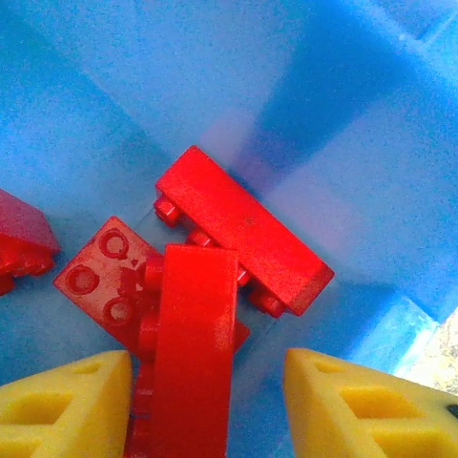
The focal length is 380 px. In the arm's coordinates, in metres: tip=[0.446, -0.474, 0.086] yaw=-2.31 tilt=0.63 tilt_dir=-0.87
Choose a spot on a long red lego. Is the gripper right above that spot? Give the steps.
Long red lego: pixel (194, 325)
Where the gripper would land: (205, 370)
Offset right in the image ≈ -0.003 m
Offset up in the image ≈ 0.012 m
Image right, in the arm's axes = (cos(yaw), sin(yaw)) = (cos(-2.31), sin(-2.31)) = (-0.674, -0.739)
Image up, in the arm's axes = (-sin(yaw), cos(yaw)) = (0.739, -0.674)
Move = offset right × image right + offset up × image up = -0.003 × (-0.674, -0.739) + 0.012 × (0.739, -0.674) = (0.011, -0.006) m
Goal = tip + move = (0.446, -0.474) + (0.011, -0.006) = (0.457, -0.480) m
Distance to move = √(0.011² + (-0.006)²) = 0.013 m
Lined up (within 0.02 m)? 0.013 < 0.02, so yes
